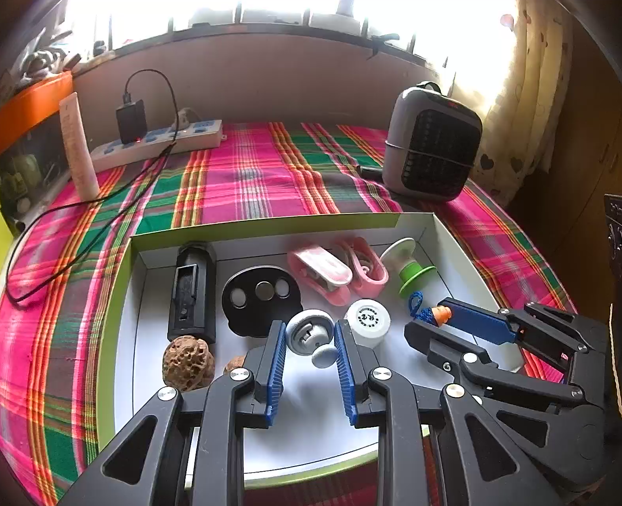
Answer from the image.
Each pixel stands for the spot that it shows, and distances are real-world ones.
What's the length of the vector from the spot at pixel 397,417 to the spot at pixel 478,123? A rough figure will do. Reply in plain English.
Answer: About 30 cm.
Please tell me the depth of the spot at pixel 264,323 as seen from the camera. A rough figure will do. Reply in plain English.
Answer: The camera is 13 cm from the spot at pixel 264,323.
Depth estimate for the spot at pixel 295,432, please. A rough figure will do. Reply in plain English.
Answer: Roughly 10 cm from the viewpoint.
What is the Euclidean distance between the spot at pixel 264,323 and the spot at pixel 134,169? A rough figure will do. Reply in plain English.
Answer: Around 31 cm.
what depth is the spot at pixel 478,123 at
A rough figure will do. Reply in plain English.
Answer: The depth is 20 cm.
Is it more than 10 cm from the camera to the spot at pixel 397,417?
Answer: no
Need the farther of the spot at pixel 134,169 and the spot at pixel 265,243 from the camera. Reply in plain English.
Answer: The spot at pixel 134,169 is further.
